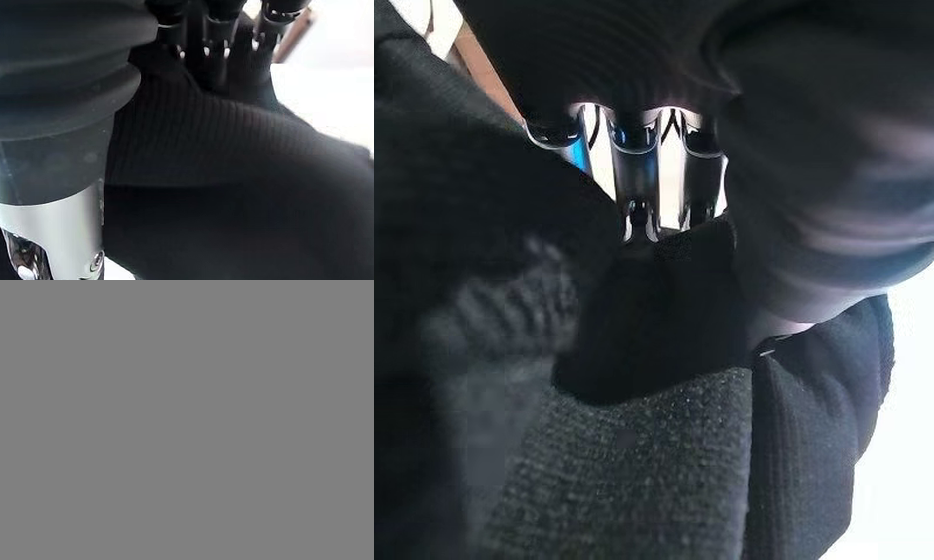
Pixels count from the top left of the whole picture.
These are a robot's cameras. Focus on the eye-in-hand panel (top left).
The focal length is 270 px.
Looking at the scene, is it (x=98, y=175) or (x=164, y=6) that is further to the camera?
(x=164, y=6)

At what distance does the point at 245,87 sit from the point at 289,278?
3.48 inches

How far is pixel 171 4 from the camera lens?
0.330ft

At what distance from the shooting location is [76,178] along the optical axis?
0.064 metres

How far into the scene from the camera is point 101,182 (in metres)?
0.074

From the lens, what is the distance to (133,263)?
0.312 feet

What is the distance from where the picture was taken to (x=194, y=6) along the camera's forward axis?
0.113 m

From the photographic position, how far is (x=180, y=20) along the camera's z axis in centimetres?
10.9

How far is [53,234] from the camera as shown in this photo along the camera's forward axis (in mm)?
69

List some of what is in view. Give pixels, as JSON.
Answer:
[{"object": "cloth", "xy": [257, 192]}]

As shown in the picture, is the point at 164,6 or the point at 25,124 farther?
the point at 164,6

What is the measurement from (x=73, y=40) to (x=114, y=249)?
2.92 inches

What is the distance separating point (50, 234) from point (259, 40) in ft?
0.383

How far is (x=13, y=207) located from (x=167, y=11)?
8.5 centimetres

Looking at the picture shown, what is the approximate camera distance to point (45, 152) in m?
0.056

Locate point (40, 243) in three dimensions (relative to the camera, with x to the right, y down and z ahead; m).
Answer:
(-0.039, 0.028, 0.069)

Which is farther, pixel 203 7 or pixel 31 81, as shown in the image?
pixel 203 7

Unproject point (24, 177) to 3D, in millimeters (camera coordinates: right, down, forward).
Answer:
(-35, 8, 58)
